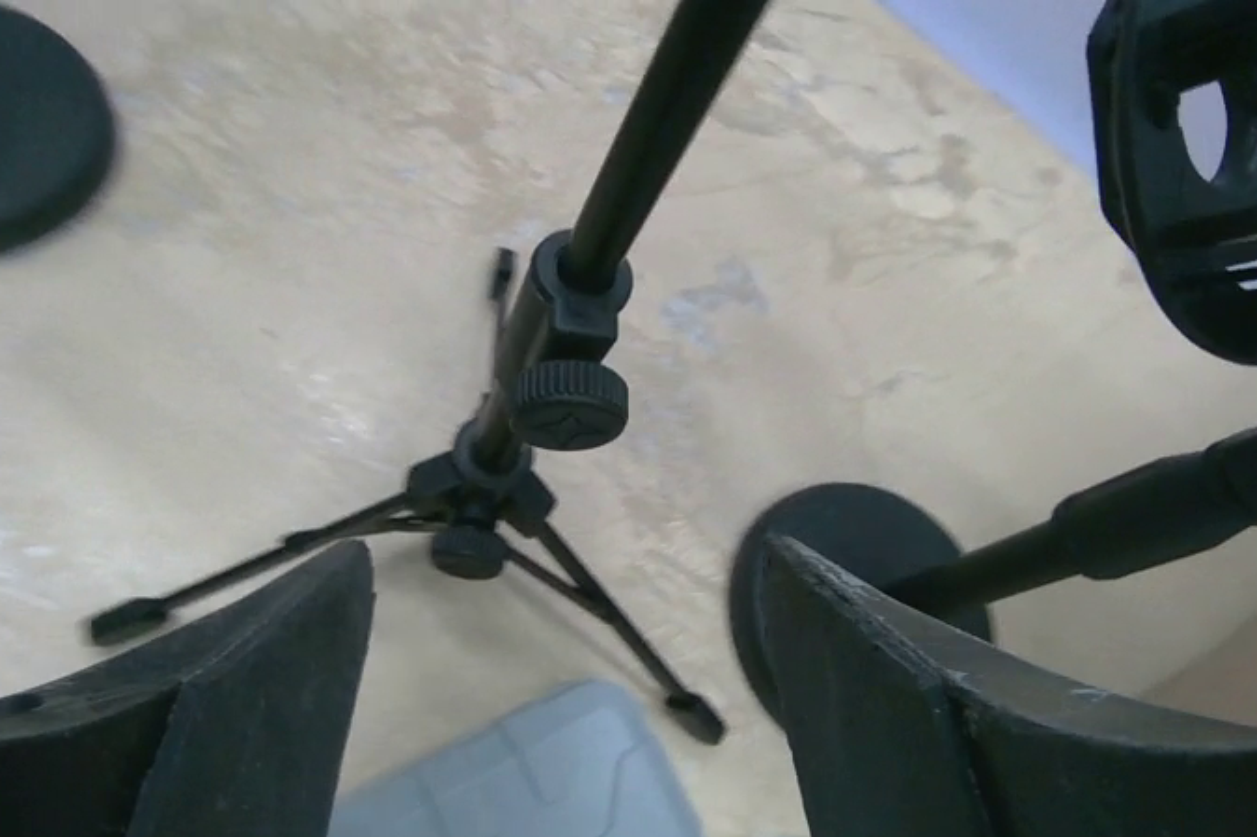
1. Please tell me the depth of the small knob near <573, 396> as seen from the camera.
14.5cm
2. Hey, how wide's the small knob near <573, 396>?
2.1cm
